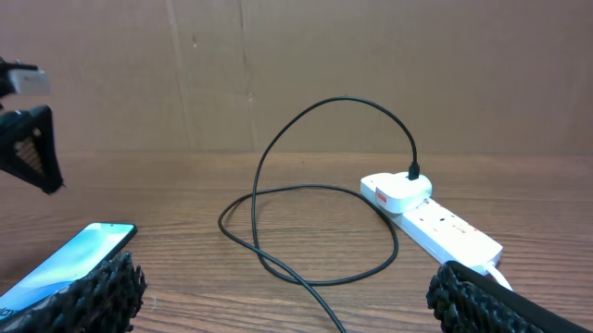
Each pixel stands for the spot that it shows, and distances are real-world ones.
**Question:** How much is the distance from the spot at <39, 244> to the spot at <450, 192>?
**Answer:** roughly 59.8 centimetres

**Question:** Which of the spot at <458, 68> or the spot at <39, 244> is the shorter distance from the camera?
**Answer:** the spot at <39, 244>

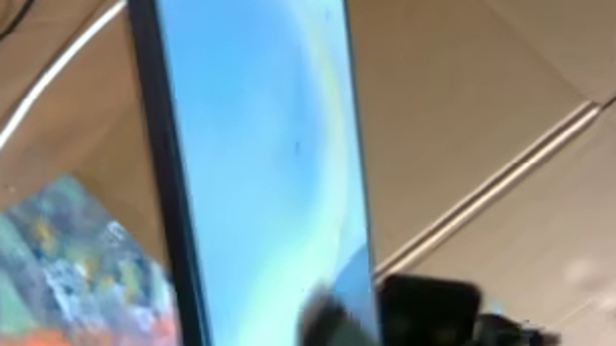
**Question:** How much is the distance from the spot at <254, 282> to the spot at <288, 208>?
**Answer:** roughly 2.0 centimetres

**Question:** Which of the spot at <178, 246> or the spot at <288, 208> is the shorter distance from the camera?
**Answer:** the spot at <178, 246>

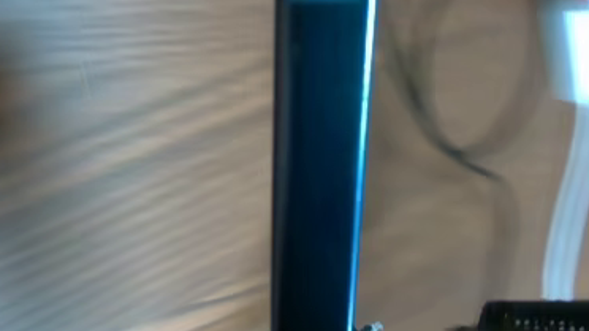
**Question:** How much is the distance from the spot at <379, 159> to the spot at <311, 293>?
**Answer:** roughly 28.3 centimetres

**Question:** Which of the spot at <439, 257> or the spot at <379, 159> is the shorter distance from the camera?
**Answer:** the spot at <379, 159>

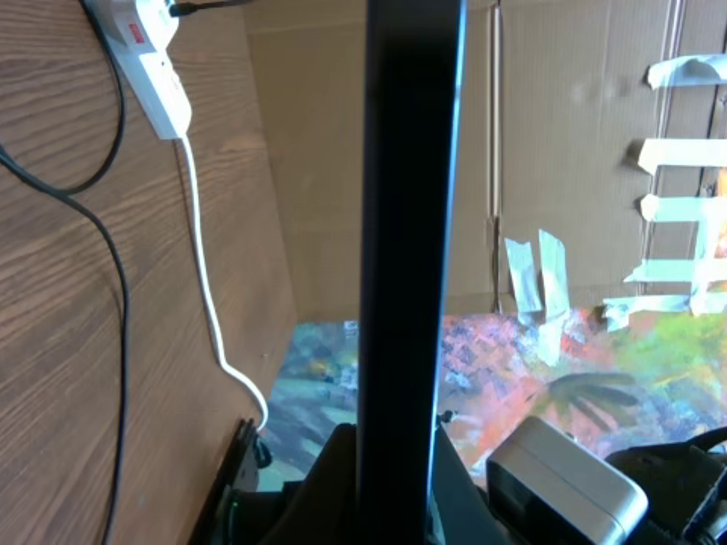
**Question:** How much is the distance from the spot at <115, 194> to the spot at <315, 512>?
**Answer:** roughly 45.9 centimetres

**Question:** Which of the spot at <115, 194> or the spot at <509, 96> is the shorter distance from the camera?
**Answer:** the spot at <115, 194>

